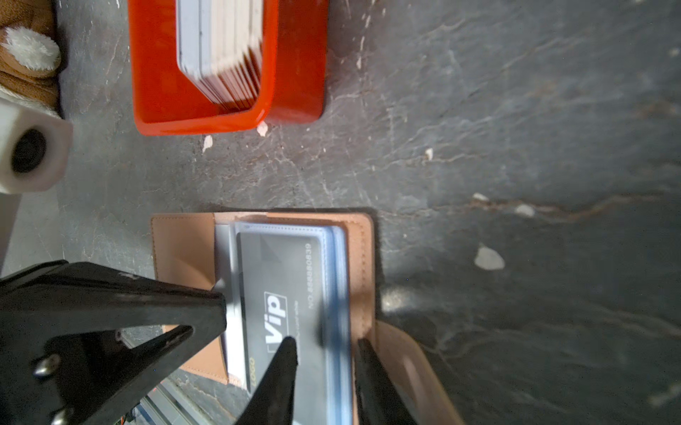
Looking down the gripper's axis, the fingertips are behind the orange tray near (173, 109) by 7 centimetres.
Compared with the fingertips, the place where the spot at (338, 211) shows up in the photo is higher.
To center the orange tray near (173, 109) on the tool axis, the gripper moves 7 centimetres left and 8 centimetres up.
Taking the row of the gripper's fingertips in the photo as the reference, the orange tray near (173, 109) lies above it.
